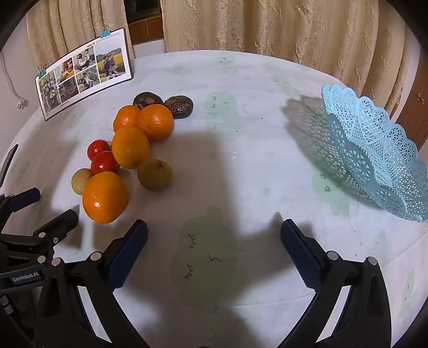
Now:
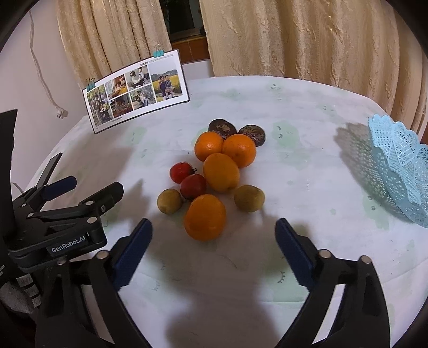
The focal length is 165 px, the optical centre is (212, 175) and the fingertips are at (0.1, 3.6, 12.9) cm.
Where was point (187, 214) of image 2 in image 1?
[84, 193]
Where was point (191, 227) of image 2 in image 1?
[86, 208]
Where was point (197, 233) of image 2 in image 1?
[92, 214]
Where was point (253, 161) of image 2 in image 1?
[171, 133]
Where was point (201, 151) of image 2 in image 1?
[116, 126]
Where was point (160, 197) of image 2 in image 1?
[74, 177]
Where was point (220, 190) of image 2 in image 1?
[125, 166]
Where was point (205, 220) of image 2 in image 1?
[94, 199]
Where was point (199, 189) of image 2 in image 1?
[101, 167]
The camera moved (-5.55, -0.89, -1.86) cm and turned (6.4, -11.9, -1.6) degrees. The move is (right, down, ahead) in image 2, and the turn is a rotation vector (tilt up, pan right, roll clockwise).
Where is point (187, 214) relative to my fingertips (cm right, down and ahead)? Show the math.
Same point in image 1: (84, 193)
Lens distortion: too large to triangulate
Estimated depth ≈ 13.2 cm
Right of the camera = (x - centre x) · depth / focal length = (187 - 212) · 13.2 / 165 = -2.0 cm
Down from the camera = (y - centre y) · depth / focal length = (214 - 175) · 13.2 / 165 = 3.1 cm
Offset = (right, down, depth) - fingertips = (-2.0, 3.1, 13.2) - (0.1, 3.6, 12.9) = (-2.1, -0.5, 0.3) cm
Between the fingers? maybe
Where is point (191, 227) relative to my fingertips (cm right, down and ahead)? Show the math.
Same point in image 1: (86, 208)
Lens distortion: too large to triangulate
Estimated depth ≈ 12.6 cm
Right of the camera = (x - centre x) · depth / focal length = (191 - 212) · 12.6 / 165 = -1.6 cm
Down from the camera = (y - centre y) · depth / focal length = (227 - 175) · 12.6 / 165 = 4.0 cm
Offset = (right, down, depth) - fingertips = (-1.6, 4.0, 12.6) - (0.1, 3.6, 12.9) = (-1.7, 0.4, -0.3) cm
Between the fingers? yes
